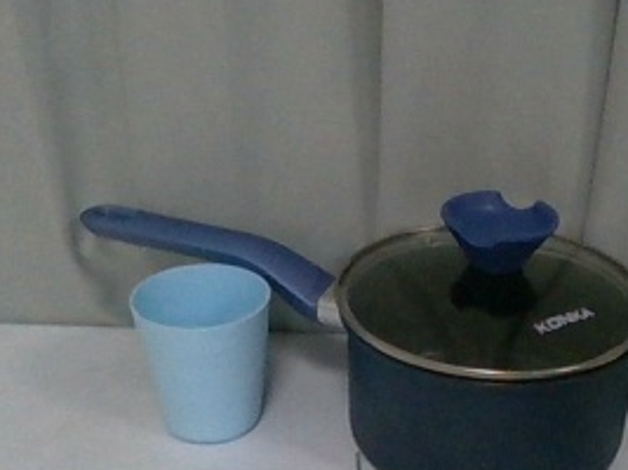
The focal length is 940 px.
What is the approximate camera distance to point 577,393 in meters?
0.447

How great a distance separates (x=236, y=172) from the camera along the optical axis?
57.7 cm

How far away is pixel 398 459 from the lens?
493mm

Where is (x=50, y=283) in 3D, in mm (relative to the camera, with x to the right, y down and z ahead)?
(-173, 33, 637)

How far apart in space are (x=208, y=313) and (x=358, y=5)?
0.194m

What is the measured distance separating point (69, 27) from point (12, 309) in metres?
0.208

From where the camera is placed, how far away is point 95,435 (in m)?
0.553

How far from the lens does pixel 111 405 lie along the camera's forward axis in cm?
58.0

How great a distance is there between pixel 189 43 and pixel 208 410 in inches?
7.99

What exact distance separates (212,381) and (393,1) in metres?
0.227

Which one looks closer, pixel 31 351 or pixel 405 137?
pixel 405 137

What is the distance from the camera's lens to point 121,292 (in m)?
0.639

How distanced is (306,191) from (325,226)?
1.03 inches

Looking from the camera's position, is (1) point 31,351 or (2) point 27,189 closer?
(2) point 27,189

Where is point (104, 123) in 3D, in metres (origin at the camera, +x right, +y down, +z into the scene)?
(-0.123, -0.064, 0.578)

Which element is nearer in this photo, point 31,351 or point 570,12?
point 570,12

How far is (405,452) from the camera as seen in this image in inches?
19.08

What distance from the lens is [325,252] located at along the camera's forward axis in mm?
599

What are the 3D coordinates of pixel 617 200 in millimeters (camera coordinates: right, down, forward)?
(184, -21, 562)

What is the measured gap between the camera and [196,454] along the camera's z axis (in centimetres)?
53.4

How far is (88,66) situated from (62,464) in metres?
0.227

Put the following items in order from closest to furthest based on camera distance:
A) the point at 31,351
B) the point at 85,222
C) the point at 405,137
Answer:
1. the point at 405,137
2. the point at 85,222
3. the point at 31,351

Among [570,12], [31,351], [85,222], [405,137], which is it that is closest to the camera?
[570,12]
